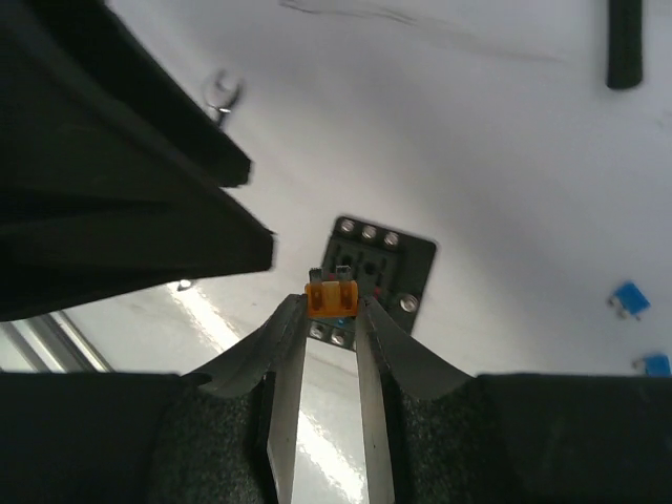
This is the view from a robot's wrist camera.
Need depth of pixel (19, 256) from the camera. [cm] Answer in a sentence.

Relative to the camera, pixel (19, 256) sits at a depth of 10.0 centimeters.

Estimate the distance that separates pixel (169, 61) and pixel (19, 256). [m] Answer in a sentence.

The straight-line distance between pixel (169, 61) and pixel (19, 256) is 0.247 meters.

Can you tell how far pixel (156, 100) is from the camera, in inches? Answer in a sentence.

Pixel (156, 100) lies at roughly 6.0 inches from the camera.

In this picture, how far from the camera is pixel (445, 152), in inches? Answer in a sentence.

The distance between the lens and pixel (445, 152) is 10.8 inches.

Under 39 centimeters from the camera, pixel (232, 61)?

Yes

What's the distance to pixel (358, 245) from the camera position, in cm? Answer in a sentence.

The distance from the camera to pixel (358, 245) is 26.2 centimeters.

